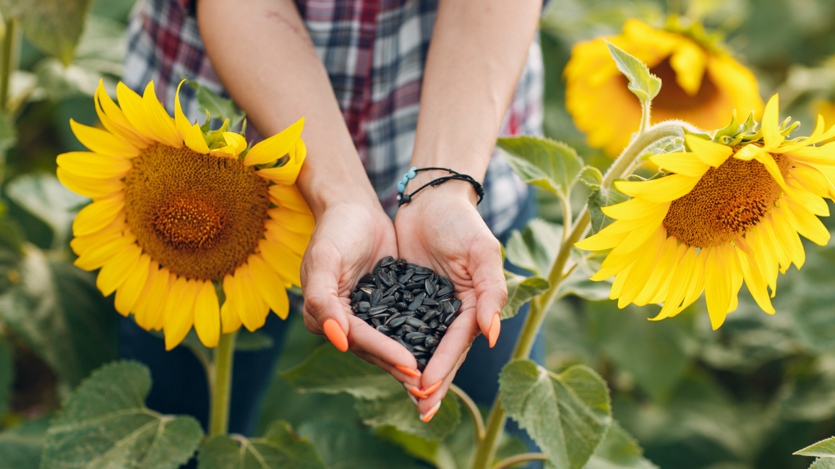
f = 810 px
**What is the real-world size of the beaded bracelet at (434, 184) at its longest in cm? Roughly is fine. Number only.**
6

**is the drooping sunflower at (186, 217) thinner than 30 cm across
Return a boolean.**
true

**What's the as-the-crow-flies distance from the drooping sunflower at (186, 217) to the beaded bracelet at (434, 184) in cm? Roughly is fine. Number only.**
19

